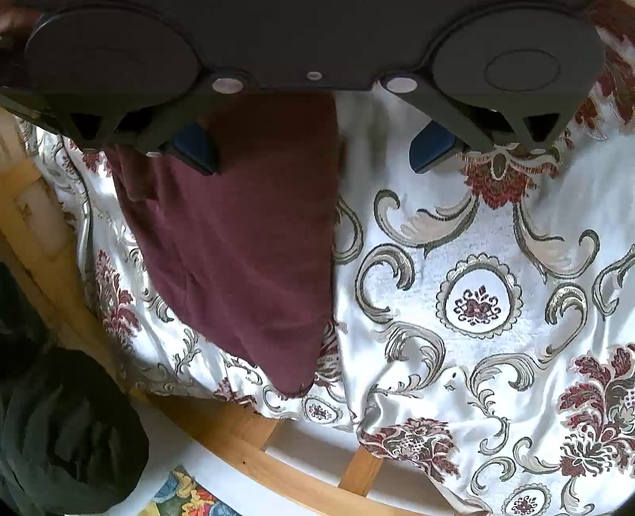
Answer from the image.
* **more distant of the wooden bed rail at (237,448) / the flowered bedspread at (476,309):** the wooden bed rail
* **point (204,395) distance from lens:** 44.6 centimeters
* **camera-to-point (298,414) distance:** 40.6 centimeters
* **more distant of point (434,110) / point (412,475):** point (412,475)
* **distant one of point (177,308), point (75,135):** point (177,308)
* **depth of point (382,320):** 23.6 centimeters
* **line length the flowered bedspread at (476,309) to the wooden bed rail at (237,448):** 45.4 centimeters
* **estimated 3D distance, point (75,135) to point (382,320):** 23.6 centimeters
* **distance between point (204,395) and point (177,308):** 23.1 centimeters
